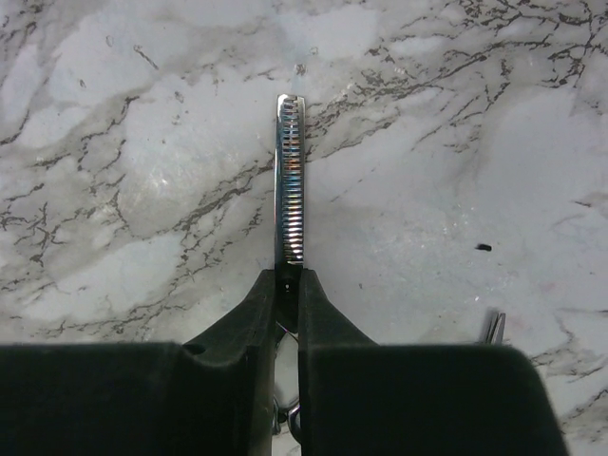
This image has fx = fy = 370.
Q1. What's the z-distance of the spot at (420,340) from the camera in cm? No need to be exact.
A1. 16cm

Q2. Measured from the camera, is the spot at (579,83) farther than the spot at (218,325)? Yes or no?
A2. yes

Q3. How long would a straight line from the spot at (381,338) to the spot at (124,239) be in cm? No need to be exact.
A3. 11cm

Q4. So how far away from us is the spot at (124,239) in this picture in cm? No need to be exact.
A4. 15cm

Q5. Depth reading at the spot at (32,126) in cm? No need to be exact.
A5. 14cm

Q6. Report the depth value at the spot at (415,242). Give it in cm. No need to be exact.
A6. 15cm

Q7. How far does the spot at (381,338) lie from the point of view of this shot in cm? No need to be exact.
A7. 16cm

